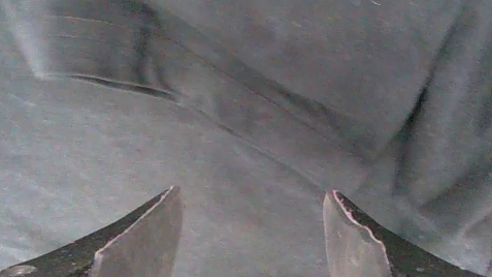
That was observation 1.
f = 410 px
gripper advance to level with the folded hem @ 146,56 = 55 mm.
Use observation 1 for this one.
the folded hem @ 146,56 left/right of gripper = Left.
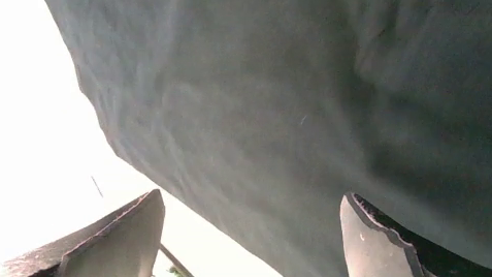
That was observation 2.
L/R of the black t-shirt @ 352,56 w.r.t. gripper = Right.
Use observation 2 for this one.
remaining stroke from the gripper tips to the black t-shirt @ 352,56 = 32 mm.
